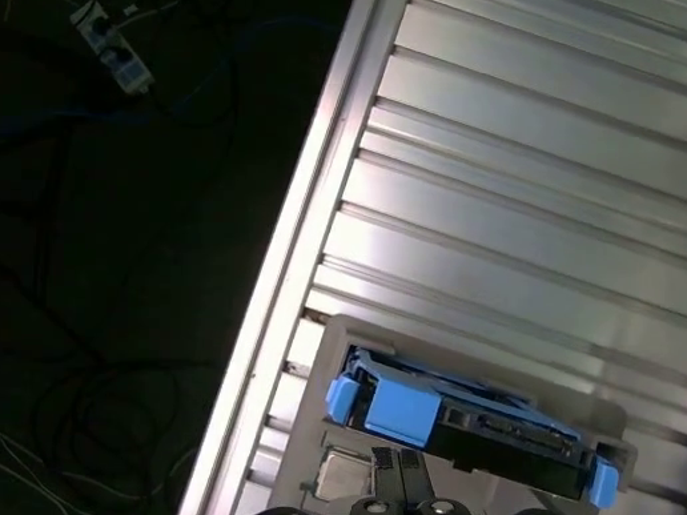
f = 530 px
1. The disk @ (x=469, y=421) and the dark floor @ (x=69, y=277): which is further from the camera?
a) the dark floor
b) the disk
a
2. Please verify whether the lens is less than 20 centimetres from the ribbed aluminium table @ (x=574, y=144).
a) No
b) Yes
a
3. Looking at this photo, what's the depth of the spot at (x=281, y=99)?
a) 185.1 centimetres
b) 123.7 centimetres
b
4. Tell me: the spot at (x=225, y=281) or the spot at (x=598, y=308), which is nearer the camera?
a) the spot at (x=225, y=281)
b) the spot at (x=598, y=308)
b
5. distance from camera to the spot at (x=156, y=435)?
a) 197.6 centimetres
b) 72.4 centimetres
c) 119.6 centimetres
c
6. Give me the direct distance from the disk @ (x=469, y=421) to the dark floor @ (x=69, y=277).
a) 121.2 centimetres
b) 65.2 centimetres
a
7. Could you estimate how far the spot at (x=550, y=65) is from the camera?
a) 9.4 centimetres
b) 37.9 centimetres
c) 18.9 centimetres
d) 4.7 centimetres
b
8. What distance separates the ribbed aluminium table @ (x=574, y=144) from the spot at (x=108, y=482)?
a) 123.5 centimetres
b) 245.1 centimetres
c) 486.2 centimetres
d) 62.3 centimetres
a
